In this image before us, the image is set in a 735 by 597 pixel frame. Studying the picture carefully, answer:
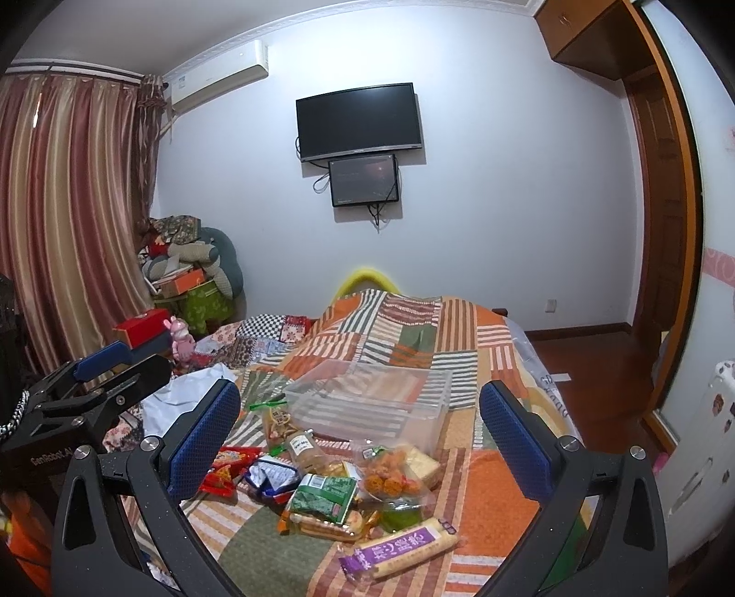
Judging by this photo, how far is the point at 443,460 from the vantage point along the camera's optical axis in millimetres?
347

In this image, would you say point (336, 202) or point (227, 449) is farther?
point (336, 202)

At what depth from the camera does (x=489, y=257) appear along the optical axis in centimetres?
161.8

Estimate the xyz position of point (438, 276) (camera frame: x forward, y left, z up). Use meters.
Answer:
(1.714, -0.489, 0.175)

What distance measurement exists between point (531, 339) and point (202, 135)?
2.82 meters

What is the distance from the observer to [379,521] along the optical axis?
0.25m

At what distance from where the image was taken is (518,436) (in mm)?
78

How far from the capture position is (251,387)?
58.9cm

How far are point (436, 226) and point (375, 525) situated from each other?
1.60 meters

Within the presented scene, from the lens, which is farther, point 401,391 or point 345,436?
point 401,391

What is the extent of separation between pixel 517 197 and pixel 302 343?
1502 millimetres

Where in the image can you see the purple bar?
(400, 549)

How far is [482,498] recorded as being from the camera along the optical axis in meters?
0.26

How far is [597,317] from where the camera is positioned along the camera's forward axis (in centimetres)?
159.8

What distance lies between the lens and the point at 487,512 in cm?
23.8

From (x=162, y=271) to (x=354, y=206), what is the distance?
50.62 inches

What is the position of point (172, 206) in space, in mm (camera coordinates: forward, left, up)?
(1827, 1497, 792)

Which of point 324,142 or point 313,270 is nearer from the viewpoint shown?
point 324,142
